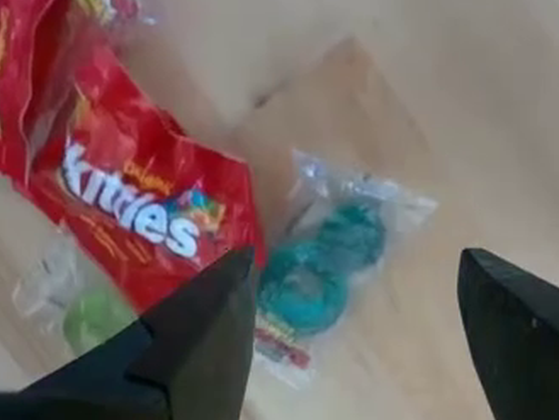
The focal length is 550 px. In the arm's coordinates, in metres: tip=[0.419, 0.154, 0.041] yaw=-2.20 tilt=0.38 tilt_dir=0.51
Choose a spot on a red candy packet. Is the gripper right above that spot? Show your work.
Red candy packet: pixel (146, 194)
Going straight down, the gripper lands at: (412, 224)
Error right in the picture: about -0.069 m
Error up in the picture: about 0.008 m
Picture right, in the arm's axes = (cos(yaw), sin(yaw)) = (cos(-2.20), sin(-2.20)) = (-0.589, -0.808)
Picture up, in the arm's axes = (-sin(yaw), cos(yaw)) = (0.808, -0.589)
Move = error right * picture right + error up * picture up = -0.069 * (-0.589, -0.808) + 0.008 * (0.808, -0.589) = (0.047, 0.051) m
Goal = tip + move = (0.419, 0.154) + (0.047, 0.051) = (0.466, 0.205) m
Distance to move = sqrt(0.047^2 + 0.051^2) = 0.069 m
Lined up (within 0.02 m)? 0.069 >= 0.02, so no
